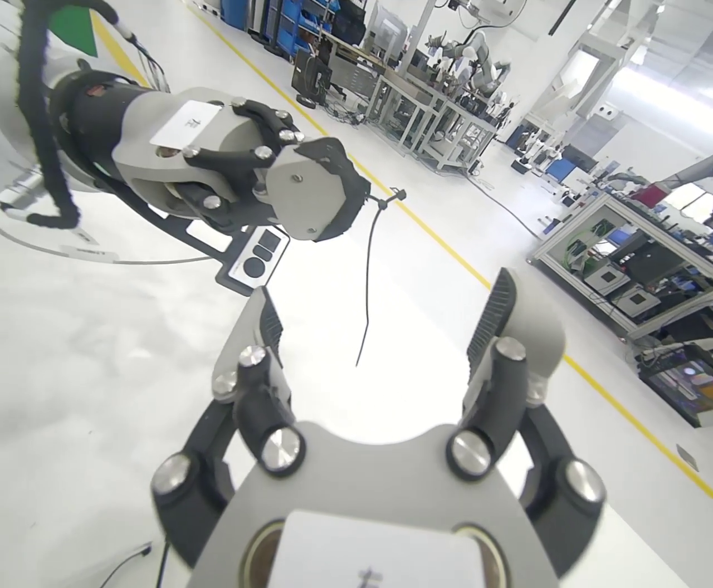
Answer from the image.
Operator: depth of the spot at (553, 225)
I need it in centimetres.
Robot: 372.0 cm
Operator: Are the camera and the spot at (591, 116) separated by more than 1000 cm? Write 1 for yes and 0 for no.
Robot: 0
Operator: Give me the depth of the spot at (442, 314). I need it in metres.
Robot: 1.615 m
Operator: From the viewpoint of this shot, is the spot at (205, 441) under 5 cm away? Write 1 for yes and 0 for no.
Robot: 0
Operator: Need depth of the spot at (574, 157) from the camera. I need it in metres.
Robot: 5.255 m
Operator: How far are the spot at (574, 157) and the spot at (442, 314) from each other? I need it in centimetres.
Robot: 588.6 cm
